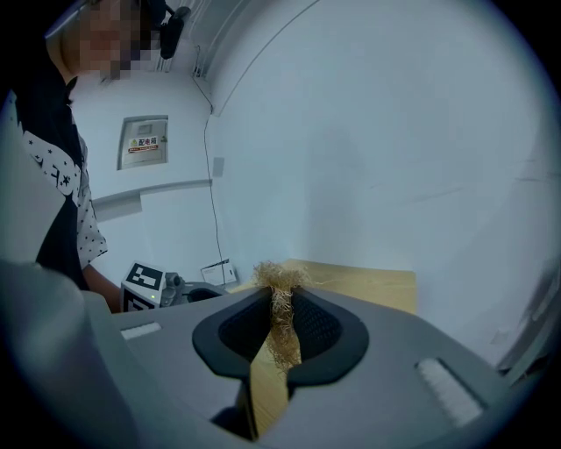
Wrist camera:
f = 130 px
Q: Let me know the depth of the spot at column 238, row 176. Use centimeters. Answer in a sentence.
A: Seen from the camera, the spot at column 238, row 176 lies at a depth of 94.2 centimetres.
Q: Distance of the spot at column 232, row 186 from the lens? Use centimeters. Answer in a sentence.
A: From where the picture was taken, the spot at column 232, row 186 is about 103.2 centimetres away.
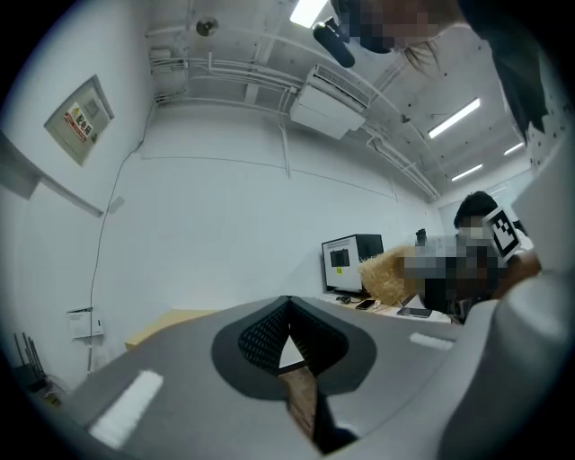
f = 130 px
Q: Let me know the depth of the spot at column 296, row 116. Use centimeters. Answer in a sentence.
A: Seen from the camera, the spot at column 296, row 116 lies at a depth of 143.3 centimetres.
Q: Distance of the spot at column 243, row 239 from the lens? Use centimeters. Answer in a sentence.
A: From where the picture was taken, the spot at column 243, row 239 is about 112.5 centimetres away.
